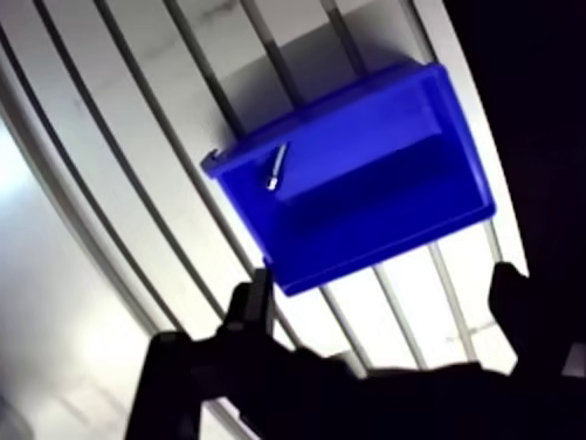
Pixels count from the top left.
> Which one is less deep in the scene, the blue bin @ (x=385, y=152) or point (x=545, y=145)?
the blue bin @ (x=385, y=152)
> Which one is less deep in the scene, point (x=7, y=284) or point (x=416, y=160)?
point (x=416, y=160)
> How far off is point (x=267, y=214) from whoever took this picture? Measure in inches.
approximately 13.3 inches
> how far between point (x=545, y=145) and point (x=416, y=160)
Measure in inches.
approximately 44.3 inches
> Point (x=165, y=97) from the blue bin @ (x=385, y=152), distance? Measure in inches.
approximately 6.7 inches
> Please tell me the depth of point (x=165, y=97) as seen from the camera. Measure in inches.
approximately 12.6 inches
